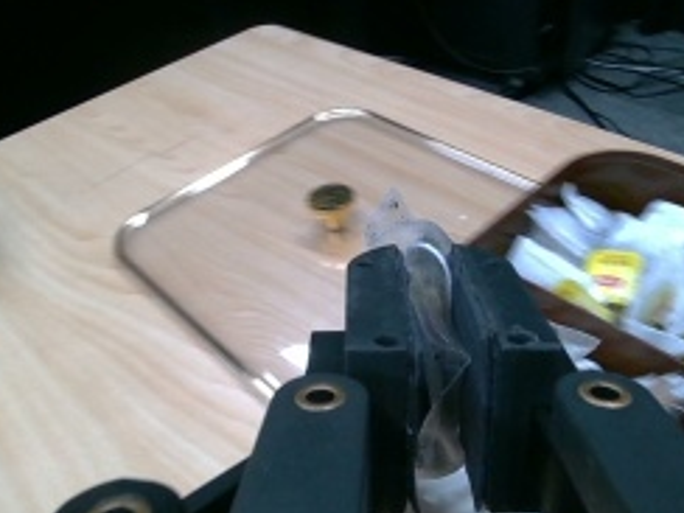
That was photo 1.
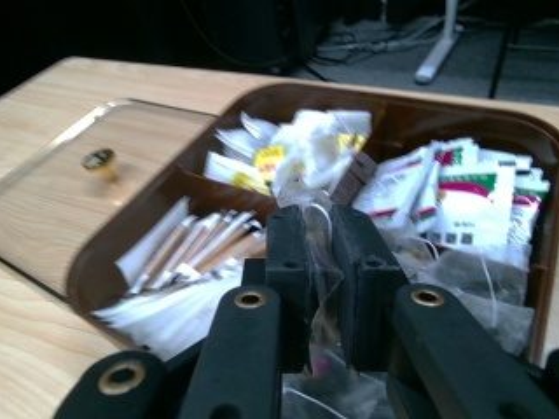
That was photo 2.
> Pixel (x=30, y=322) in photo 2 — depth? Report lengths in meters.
0.29 meters
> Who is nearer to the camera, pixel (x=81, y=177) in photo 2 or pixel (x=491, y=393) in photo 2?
pixel (x=491, y=393) in photo 2
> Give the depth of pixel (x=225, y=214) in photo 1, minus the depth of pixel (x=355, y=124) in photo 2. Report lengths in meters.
0.15 meters
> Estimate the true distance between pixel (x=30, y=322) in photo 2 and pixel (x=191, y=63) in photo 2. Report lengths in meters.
1.58 meters
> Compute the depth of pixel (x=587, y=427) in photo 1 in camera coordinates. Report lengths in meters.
0.06 meters
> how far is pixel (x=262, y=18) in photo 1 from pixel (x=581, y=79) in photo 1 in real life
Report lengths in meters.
0.96 meters
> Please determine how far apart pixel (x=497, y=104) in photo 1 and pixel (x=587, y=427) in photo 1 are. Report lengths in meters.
0.51 meters
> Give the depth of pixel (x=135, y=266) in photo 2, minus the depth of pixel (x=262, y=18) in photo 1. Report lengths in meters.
-1.34 meters
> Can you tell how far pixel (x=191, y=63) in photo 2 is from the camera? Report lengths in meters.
1.68 meters
